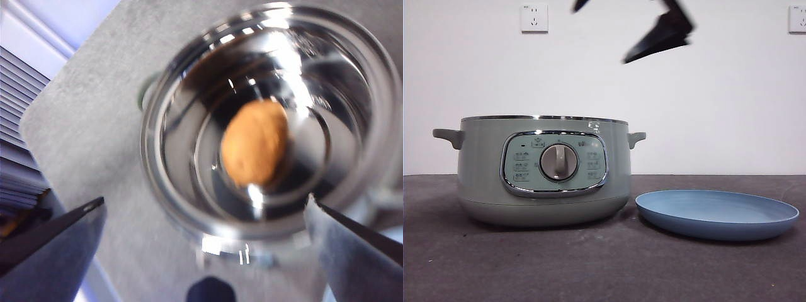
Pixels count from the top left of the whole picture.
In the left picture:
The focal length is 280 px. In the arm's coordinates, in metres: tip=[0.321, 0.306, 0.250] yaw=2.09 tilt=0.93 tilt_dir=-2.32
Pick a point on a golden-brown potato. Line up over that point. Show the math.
Golden-brown potato: at (255, 142)
Going straight down, the gripper lands at: (252, 242)
Offset right in the picture ~ 0.005 m
Offset up in the picture ~ 0.099 m
Picture right, in the arm's axes = (cos(yaw), sin(yaw)) = (cos(2.09), sin(2.09)) = (-0.496, 0.868)
Picture up, in the arm's axes = (-sin(yaw), cos(yaw)) = (-0.868, -0.496)
Move = offset right * picture right + offset up * picture up = 0.005 * (-0.496, 0.868) + 0.099 * (-0.868, -0.496) = (-0.088, -0.045) m
Target = tip + move = (0.321, 0.306) + (-0.088, -0.045) = (0.233, 0.261) m
Distance to move = sqrt((-0.088)**2 + (-0.045)**2) = 0.099 m
Lined up to begin with (within 0.02 m)? 0.099 >= 0.02, so no
